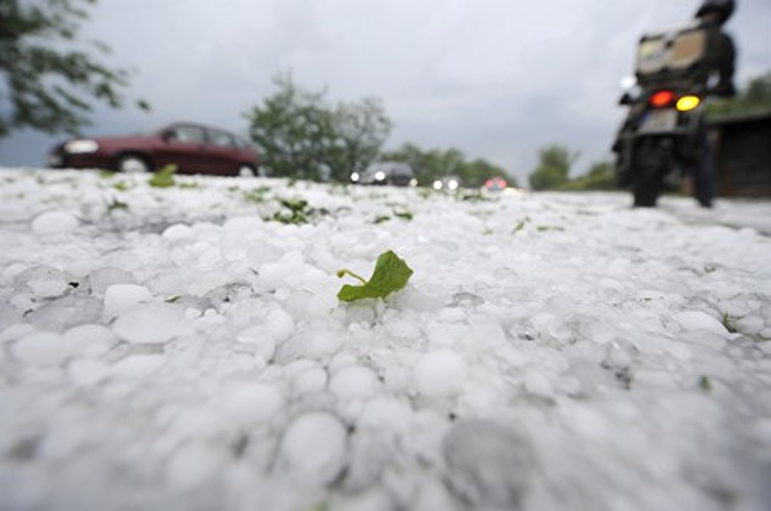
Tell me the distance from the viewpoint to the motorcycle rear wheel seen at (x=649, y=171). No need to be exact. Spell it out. three hundred nine centimetres
